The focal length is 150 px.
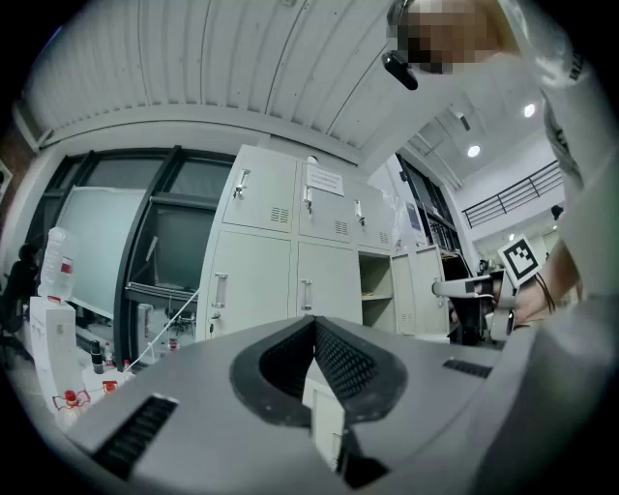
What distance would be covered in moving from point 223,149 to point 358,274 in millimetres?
1706

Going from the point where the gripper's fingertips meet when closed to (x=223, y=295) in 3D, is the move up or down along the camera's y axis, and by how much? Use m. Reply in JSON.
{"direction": "down", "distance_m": 0.096}

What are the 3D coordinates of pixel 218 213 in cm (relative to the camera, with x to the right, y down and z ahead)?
(-33.7, -12.3, 46.7)

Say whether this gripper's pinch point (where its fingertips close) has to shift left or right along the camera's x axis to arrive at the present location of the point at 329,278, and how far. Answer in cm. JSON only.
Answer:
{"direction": "right", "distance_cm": 6.1}

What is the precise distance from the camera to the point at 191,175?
3.818ft

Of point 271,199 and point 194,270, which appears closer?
point 271,199

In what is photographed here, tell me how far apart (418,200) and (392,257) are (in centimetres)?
290.8

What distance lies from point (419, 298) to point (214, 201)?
5.198 feet

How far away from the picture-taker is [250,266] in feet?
1.518

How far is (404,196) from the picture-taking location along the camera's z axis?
6.436 ft

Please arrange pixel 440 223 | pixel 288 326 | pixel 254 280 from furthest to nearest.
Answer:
pixel 440 223 → pixel 254 280 → pixel 288 326

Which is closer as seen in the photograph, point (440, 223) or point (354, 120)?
point (354, 120)

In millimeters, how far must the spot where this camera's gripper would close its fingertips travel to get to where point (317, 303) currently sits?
433

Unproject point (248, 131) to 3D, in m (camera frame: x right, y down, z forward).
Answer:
(-0.625, -1.145, 1.145)

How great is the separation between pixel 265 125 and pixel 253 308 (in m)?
1.638

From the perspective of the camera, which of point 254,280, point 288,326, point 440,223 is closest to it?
point 288,326

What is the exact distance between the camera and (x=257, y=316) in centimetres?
42.4

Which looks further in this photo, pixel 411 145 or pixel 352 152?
pixel 411 145

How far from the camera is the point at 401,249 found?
83.9 centimetres

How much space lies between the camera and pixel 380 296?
71.0cm

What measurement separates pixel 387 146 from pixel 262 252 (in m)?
1.704

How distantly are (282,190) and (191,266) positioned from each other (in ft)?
3.370

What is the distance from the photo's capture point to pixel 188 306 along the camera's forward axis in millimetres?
835

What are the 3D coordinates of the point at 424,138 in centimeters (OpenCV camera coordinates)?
(319.4, -310.0, 296.7)

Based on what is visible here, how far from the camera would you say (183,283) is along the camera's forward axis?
3.095ft

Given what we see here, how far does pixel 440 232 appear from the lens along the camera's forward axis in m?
2.952

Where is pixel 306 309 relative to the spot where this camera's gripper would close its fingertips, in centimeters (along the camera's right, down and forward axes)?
(-2.8, 16.8, 38.2)
